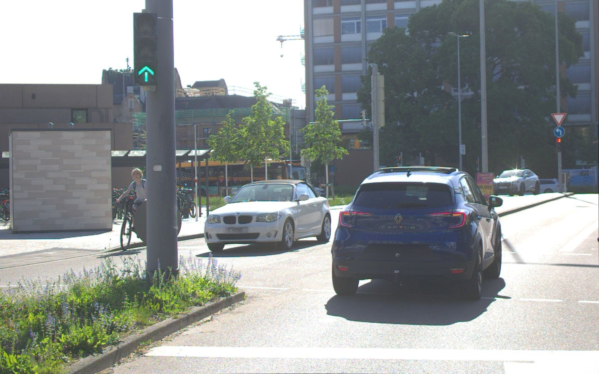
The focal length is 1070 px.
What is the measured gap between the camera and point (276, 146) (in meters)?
50.0

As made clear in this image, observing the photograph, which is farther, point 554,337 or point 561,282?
point 561,282

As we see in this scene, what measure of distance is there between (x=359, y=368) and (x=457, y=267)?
3.90 meters

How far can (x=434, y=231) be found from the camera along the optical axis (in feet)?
39.6

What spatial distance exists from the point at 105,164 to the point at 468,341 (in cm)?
2147

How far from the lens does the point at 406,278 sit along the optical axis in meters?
12.1

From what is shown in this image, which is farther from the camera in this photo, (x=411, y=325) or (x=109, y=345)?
(x=411, y=325)

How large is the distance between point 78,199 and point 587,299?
1941 centimetres

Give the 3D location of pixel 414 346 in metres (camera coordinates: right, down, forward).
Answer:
(1.03, 1.44, 9.48)

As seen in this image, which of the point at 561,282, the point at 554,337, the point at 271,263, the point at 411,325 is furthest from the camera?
the point at 271,263

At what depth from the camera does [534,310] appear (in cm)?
1206

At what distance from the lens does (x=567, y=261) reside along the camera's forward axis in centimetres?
1838

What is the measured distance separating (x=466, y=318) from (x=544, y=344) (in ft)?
5.71

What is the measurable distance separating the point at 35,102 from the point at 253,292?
183ft

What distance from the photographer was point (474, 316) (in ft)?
38.0

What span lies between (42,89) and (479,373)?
201ft

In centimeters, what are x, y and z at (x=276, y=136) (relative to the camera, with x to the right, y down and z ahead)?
(-98, -215, 4964)

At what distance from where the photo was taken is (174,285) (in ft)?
38.2

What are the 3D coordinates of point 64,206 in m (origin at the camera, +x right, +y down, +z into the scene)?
(-6.48, 0.64, 29.76)

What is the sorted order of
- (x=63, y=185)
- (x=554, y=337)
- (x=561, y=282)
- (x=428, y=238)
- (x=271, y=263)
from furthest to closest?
1. (x=63, y=185)
2. (x=271, y=263)
3. (x=561, y=282)
4. (x=428, y=238)
5. (x=554, y=337)

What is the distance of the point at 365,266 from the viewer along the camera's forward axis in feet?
40.2

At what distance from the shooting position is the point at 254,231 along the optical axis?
21.0 m

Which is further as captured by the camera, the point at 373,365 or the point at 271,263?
the point at 271,263
